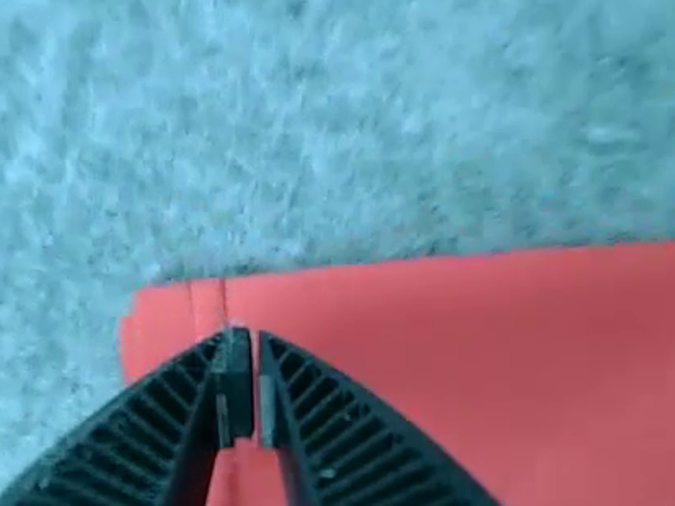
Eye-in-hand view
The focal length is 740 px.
The distance of the spot at [656, 80] from the shirt at [563, 387] is about 0.069 m.
The spot at [235, 208] has a depth from the camera of 0.156 m.
From where the picture was taken, the shirt at [563, 387] is about 0.161 m away.
Of the spot at [77, 490] and the spot at [441, 119], the one with the larger depth is the spot at [441, 119].
